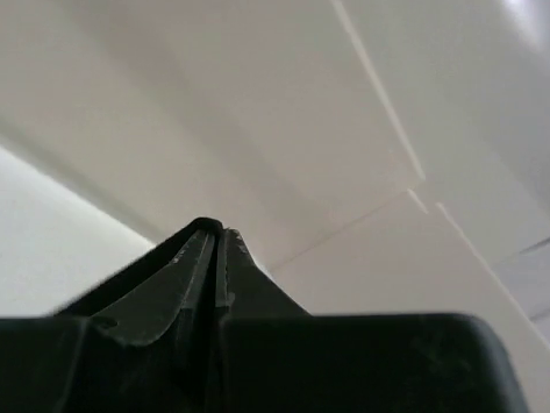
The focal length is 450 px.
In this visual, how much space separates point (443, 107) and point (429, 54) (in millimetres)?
146

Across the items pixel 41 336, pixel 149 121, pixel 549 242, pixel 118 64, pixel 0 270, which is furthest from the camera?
pixel 549 242

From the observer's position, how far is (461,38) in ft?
2.622

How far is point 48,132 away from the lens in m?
0.694

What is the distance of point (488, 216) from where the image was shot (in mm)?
1284

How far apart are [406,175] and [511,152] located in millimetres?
259

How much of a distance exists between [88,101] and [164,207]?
11.40 inches

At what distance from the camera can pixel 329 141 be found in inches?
35.28

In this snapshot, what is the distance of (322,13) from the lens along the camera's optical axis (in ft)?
2.241

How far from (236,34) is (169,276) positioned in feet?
2.073

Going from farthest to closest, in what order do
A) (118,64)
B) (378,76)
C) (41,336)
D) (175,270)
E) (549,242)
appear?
1. (549,242)
2. (378,76)
3. (118,64)
4. (175,270)
5. (41,336)

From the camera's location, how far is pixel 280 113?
2.645ft

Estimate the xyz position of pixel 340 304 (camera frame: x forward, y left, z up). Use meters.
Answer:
(1.057, -0.145, -0.221)

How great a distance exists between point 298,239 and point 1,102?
713 mm

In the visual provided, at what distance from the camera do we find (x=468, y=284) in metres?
0.945

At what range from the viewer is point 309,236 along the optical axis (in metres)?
1.127

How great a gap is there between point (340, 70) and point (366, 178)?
310 mm

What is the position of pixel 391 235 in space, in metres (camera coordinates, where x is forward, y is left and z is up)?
(1.060, -0.261, -0.065)

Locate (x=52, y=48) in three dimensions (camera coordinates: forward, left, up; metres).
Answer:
(0.597, 0.310, 0.221)

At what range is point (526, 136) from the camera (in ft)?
3.475

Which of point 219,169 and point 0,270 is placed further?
point 219,169

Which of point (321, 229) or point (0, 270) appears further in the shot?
point (321, 229)

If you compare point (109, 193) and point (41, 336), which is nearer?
point (41, 336)
